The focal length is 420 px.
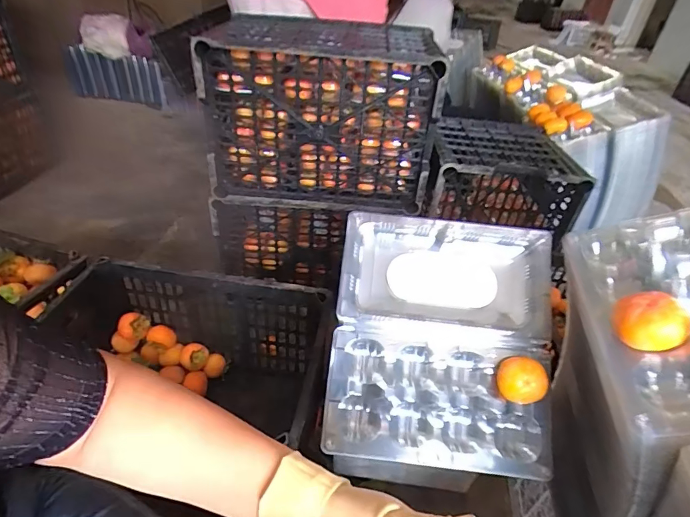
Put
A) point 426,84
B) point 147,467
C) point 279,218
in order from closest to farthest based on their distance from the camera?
point 147,467 → point 426,84 → point 279,218

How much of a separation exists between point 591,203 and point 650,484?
3.620 ft

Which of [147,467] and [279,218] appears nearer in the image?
[147,467]

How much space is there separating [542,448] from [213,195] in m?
0.865

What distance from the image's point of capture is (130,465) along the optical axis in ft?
1.077

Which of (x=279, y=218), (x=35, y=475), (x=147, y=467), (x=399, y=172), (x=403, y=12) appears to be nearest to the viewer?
(x=147, y=467)

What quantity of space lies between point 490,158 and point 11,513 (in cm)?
98.5

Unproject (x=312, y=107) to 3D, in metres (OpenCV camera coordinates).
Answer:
(-0.069, -0.319, 0.888)

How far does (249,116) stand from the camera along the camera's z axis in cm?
92.6

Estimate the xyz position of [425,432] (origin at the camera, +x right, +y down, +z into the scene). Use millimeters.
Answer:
(95, 206, 497)

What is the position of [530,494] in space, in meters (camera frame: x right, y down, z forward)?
(0.343, 0.437, 0.779)

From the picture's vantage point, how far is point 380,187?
3.328 ft

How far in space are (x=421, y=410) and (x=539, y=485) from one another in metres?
0.452

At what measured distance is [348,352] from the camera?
1.710 ft

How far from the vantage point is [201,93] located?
88.6 centimetres

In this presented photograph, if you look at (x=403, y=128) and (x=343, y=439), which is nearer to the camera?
(x=343, y=439)

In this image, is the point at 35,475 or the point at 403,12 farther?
the point at 403,12

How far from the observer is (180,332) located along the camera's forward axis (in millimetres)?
996

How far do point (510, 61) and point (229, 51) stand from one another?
1469 millimetres

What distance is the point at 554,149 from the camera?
1.065 meters

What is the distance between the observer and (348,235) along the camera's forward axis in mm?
549

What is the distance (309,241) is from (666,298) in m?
0.893

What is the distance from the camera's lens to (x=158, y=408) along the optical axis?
331 millimetres
